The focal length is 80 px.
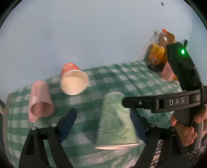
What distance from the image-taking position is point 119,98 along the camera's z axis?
0.17 meters

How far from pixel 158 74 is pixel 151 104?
0.42 meters

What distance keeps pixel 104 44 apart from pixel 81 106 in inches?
10.09

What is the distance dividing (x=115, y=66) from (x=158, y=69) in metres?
0.28

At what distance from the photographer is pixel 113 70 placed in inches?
14.08

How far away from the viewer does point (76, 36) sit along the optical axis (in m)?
0.23

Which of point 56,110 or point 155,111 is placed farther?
point 56,110

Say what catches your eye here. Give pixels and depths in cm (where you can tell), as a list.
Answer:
- bench (129, 80): 32.5 cm
- green cup (115, 121)

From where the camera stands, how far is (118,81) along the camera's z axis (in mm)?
314

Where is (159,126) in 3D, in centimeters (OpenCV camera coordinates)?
(18.8, 13.2, 18.9)

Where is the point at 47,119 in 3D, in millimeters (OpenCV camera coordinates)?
(-164, 98, 177)

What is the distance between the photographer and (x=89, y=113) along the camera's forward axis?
213 mm

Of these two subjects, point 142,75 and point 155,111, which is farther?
point 142,75

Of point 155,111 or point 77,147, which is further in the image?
point 77,147

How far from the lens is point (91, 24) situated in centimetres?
21.6

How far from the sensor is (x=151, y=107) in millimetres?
86

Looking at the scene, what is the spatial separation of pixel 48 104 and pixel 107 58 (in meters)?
0.31

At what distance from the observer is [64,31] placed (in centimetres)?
19.5
